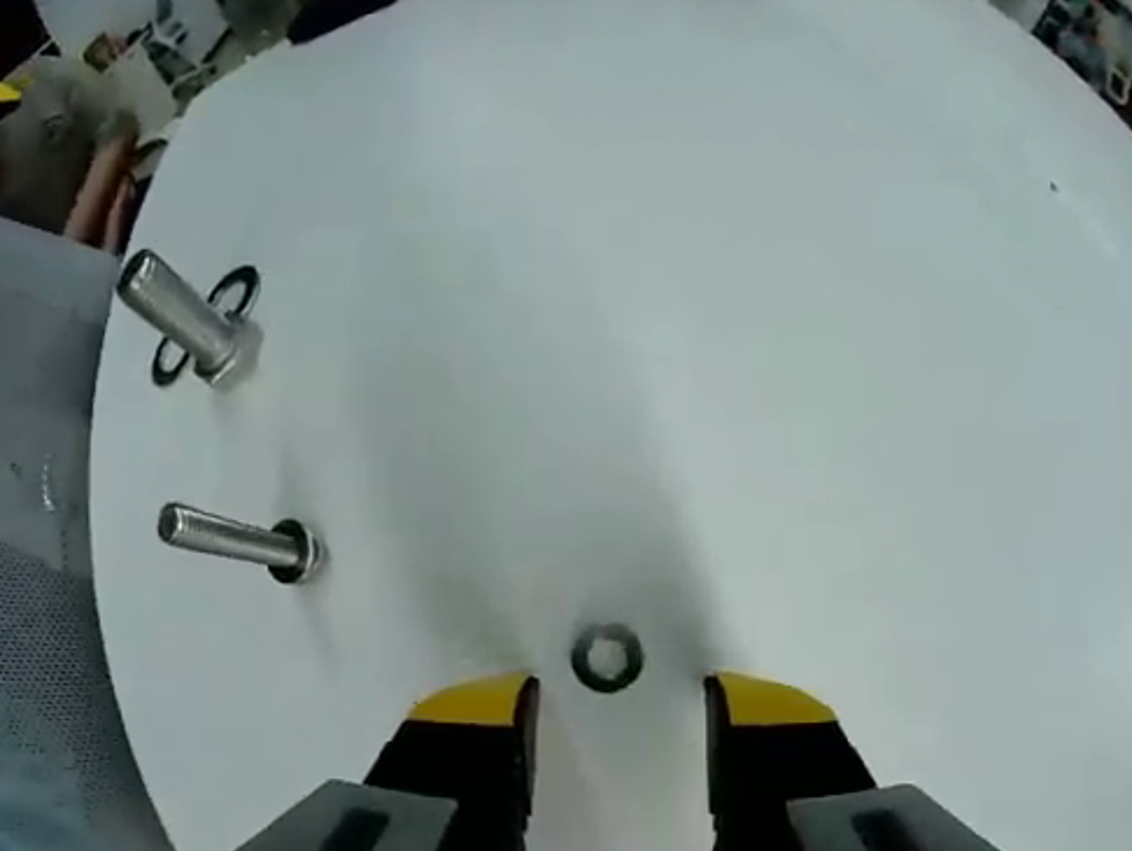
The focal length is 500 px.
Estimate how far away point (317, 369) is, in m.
0.154
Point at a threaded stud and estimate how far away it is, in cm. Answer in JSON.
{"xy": [229, 539], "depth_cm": 9.3}
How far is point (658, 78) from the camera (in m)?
0.197
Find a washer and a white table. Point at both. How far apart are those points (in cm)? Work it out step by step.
Washer: at (606, 660), depth ≈ 12.6 cm
White table: at (823, 273), depth ≈ 15.8 cm
Offset across the image ≈ 14.6 cm
Depth offset = 15.8 - 12.6 = 3.2 cm
Straight-line distance = √(offset across the image² + depth offset²) = √(14.6² + 3.2²) = 14.9 cm
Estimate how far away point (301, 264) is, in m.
0.170
